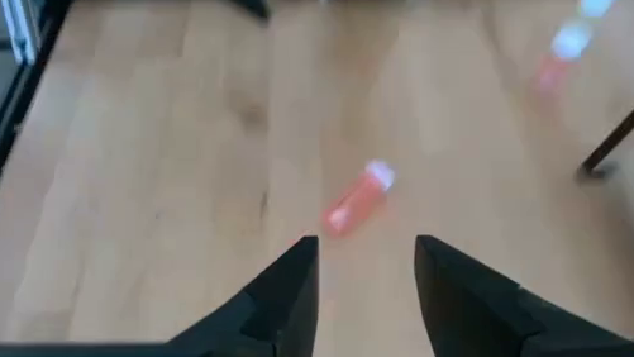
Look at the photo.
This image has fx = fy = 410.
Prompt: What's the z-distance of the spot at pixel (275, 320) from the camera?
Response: approx. 2.4 inches

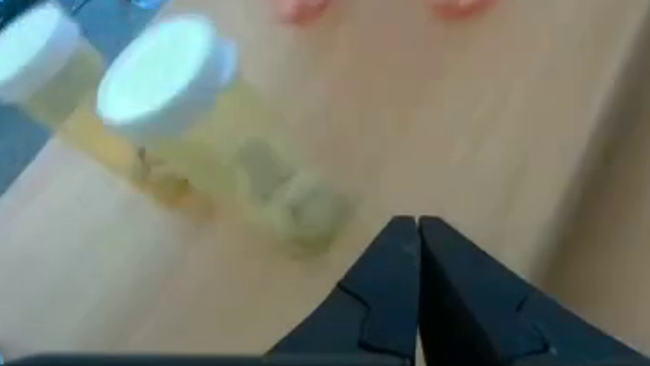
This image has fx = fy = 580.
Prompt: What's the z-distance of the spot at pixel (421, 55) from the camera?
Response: approx. 7.7 inches

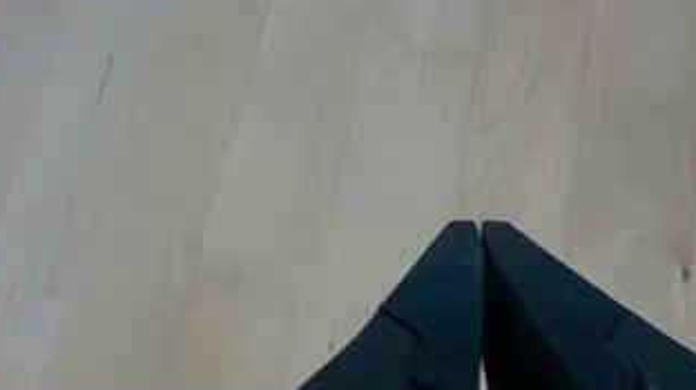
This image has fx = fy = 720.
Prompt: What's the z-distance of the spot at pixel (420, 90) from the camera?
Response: approx. 11.9 inches

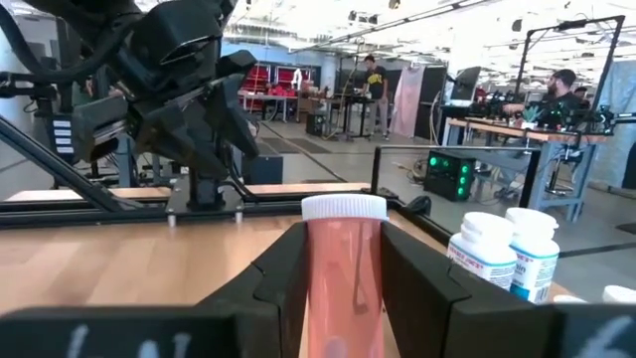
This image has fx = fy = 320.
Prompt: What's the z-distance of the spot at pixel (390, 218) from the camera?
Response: approx. 23.4 inches

